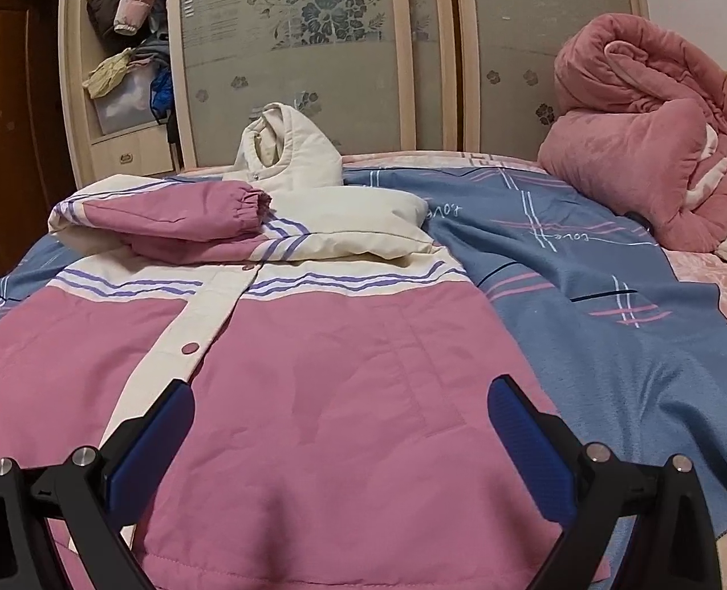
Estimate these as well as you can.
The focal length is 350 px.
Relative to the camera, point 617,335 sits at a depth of 25.5 centimetres.
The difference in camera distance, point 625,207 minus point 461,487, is 39.1 centimetres.
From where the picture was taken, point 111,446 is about 6.5 centimetres away.
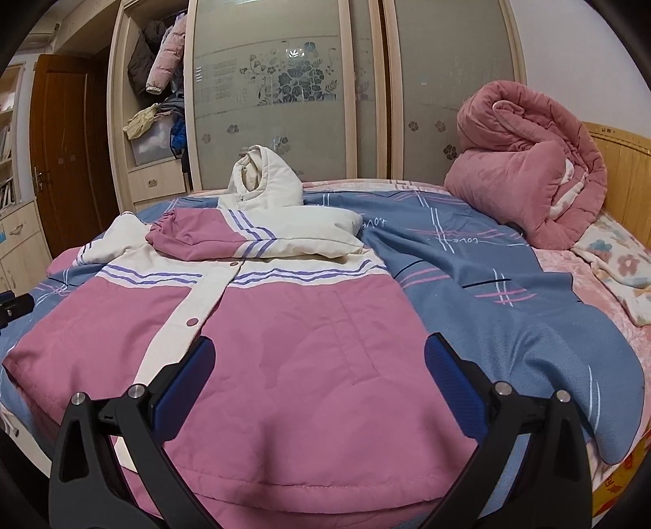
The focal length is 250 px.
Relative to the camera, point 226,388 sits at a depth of 17.7 centimetres.
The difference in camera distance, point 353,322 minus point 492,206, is -36.1 centimetres.
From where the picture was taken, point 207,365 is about 10.0 centimetres away.
